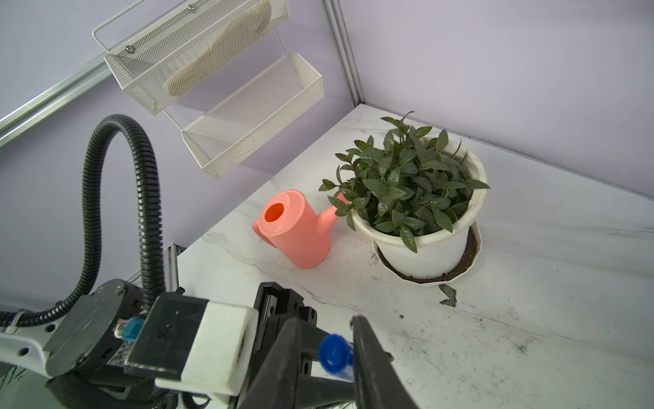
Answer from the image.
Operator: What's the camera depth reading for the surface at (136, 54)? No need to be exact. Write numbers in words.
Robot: forty-five centimetres
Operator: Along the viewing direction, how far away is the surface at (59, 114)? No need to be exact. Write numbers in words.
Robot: forty-five centimetres
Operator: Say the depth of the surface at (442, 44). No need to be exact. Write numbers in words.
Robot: forty-four centimetres
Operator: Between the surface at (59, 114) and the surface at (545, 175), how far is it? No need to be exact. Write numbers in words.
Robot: eighty-nine centimetres
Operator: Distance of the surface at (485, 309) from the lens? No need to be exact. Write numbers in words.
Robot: thirty centimetres
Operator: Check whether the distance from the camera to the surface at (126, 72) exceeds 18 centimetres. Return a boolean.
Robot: true
